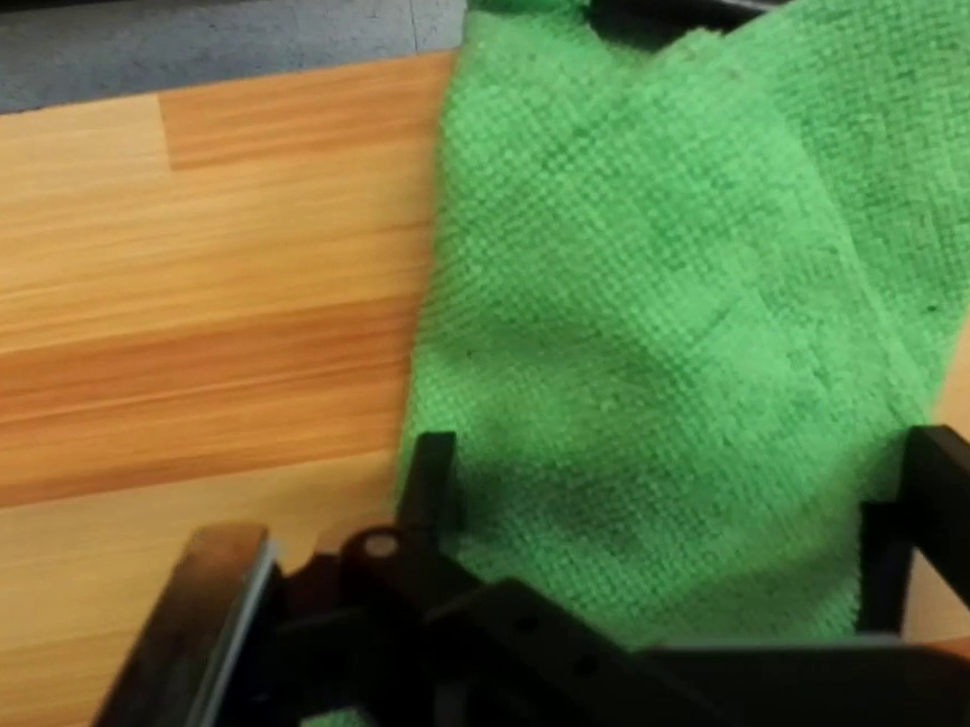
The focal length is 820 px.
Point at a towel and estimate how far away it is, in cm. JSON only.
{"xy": [722, 196], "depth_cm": 14.9}
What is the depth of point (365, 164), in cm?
16.7
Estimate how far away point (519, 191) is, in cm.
14.7
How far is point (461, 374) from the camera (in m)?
0.159
